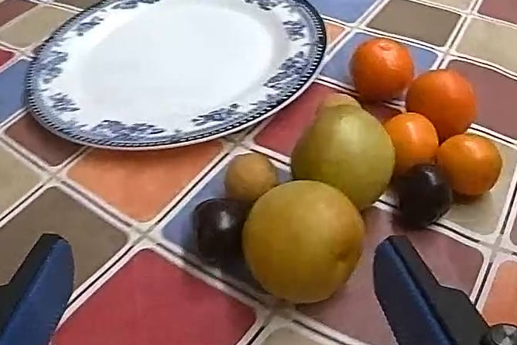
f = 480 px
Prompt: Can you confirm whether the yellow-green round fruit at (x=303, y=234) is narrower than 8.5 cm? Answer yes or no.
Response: yes

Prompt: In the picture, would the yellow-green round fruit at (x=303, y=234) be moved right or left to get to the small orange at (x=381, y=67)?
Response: right

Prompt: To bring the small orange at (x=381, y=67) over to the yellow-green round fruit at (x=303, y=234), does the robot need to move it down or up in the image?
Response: down

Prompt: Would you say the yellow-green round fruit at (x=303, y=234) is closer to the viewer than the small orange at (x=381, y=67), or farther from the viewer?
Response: closer

